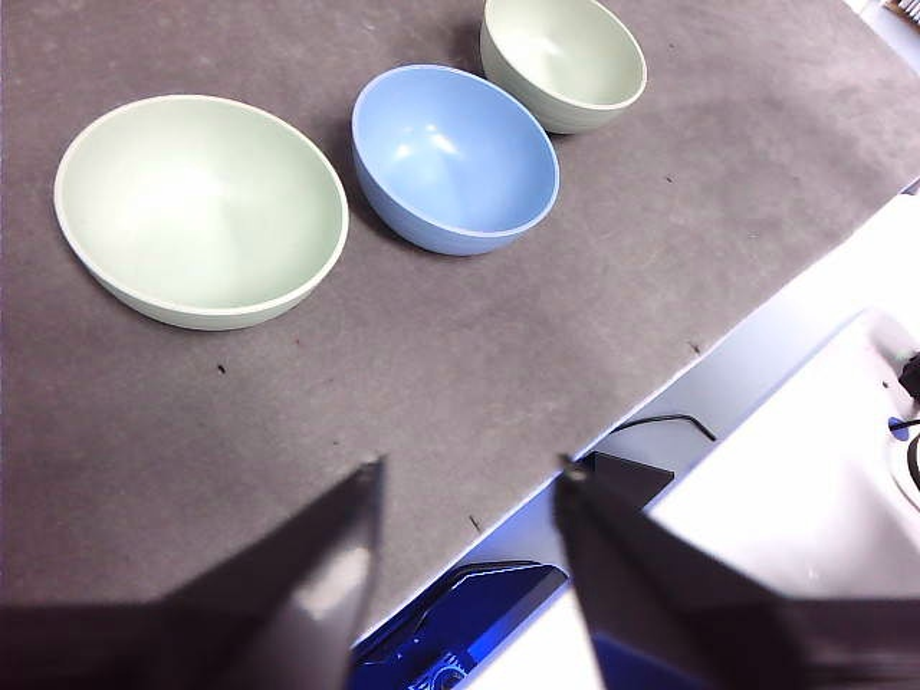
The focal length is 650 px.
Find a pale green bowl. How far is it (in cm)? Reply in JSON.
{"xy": [199, 207], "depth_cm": 37.9}
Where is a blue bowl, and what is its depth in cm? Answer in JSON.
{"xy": [457, 168], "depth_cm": 46.9}
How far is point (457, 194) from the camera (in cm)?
46.1
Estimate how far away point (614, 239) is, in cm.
50.2
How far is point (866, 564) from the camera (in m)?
0.427
